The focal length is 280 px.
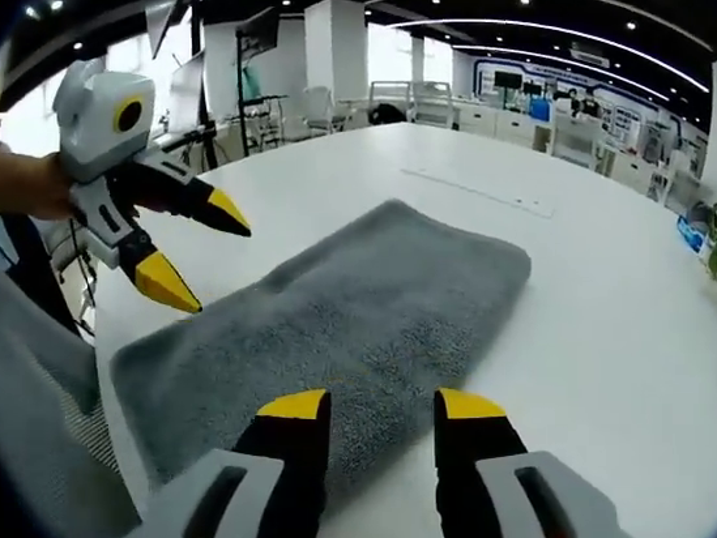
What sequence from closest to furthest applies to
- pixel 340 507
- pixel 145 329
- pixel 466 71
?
pixel 340 507, pixel 145 329, pixel 466 71

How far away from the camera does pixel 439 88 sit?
249.6cm

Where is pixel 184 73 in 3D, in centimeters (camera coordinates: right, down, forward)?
(-57.4, -62.7, 59.6)

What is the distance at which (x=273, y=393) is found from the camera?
0.512 ft

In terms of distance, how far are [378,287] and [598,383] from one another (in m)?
0.205

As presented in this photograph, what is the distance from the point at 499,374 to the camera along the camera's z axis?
16.9cm

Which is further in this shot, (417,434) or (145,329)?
(145,329)

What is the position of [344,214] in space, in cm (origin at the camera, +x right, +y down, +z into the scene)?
(-1.9, -7.3, 36.9)

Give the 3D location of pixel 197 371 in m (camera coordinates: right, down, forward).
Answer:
(-0.115, 0.072, 0.164)

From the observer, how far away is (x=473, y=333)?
18.7cm

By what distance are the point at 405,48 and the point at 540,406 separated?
262.87 inches

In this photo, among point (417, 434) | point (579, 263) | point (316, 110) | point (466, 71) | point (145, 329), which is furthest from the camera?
point (466, 71)

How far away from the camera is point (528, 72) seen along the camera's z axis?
4466 millimetres

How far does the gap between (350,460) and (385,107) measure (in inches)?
110.86

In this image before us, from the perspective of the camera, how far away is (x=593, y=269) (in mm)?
251

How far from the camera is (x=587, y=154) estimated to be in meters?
1.670

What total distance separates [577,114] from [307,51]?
166.04 inches

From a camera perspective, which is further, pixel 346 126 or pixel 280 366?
pixel 346 126

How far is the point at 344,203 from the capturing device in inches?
15.69

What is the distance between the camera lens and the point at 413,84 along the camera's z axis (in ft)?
8.126

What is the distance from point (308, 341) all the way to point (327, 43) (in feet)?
15.797

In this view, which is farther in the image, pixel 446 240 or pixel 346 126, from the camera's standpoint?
pixel 346 126

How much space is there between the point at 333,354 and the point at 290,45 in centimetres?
552.8
